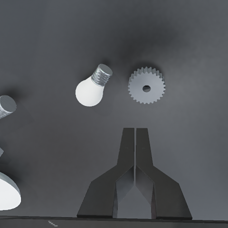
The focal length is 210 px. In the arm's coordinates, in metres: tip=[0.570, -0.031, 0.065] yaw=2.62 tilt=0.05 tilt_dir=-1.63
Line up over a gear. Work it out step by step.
Gear: pixel (149, 80)
Where the gripper would land: (137, 96)
Gap right in the picture ≈ 0.009 m
Gap up in the picture ≈ 0.021 m
Picture right, in the arm's axes = (cos(yaw), sin(yaw)) = (cos(2.62), sin(2.62)) = (-0.867, 0.498)
Picture up, in the arm's axes = (-sin(yaw), cos(yaw)) = (-0.498, -0.867)
Move = gap right × picture right + gap up × picture up = 0.009 × (-0.867, 0.498) + 0.021 × (-0.498, -0.867) = (-0.018, -0.014) m
New position = tip + move = (0.570, -0.031) + (-0.018, -0.014) = (0.552, -0.045) m
Distance to move = √((-0.018)² + (-0.014)²) = 0.023 m
Lined up before moving (within 0.02 m)? 0.023 ≥ 0.02, so no
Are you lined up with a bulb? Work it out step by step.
Bulb: pixel (93, 86)
Where the gripper would land: (137, 96)
Gap right in the picture ≈ -0.031 m
Gap up in the picture ≈ 0.019 m
Picture right, in the arm's axes = (cos(yaw), sin(yaw)) = (cos(2.62), sin(2.62)) = (-0.867, 0.498)
Picture up, in the arm's axes = (-sin(yaw), cos(yaw)) = (-0.498, -0.867)
Move = gap right × picture right + gap up × picture up = -0.031 × (-0.867, 0.498) + 0.019 × (-0.498, -0.867) = (0.017, -0.032) m
New position = tip + move = (0.570, -0.031) + (0.017, -0.032) = (0.587, -0.063) m
Distance to move = √(0.017² + (-0.032)²) = 0.036 m
Lined up (within 0.02 m)? 0.036 ≥ 0.02, so no
